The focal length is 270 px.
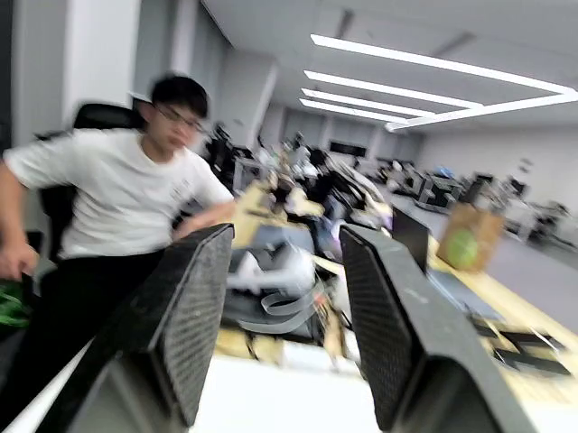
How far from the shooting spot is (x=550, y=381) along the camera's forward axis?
56.3cm

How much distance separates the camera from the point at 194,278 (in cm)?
6.6

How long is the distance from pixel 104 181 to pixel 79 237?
0.737ft

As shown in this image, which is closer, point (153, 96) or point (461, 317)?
point (461, 317)

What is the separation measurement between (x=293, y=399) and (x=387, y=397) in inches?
16.99

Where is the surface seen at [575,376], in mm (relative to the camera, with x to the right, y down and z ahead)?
(631, 336, 586)

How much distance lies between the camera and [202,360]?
0.072 m

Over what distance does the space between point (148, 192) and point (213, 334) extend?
0.969 metres

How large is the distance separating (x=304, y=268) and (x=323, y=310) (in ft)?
0.359

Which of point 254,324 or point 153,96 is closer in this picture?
point 254,324

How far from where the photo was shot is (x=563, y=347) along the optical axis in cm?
68.0

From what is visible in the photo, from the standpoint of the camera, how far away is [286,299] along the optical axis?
25.42 inches

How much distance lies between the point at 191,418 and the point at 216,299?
0.095 ft

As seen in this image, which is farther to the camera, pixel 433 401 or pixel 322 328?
pixel 322 328

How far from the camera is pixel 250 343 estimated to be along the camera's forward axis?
0.528 metres

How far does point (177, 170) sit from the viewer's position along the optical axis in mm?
968

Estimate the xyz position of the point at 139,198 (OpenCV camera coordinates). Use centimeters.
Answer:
(-49.4, -8.5, 91.9)

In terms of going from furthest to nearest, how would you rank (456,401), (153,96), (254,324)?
(153,96), (254,324), (456,401)

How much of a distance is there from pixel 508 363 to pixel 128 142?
1.178m

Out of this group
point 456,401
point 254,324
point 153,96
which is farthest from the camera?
point 153,96

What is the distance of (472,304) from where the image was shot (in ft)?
2.699

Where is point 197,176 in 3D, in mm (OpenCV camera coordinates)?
(-342, -179, 1040)

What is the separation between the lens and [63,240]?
944 millimetres
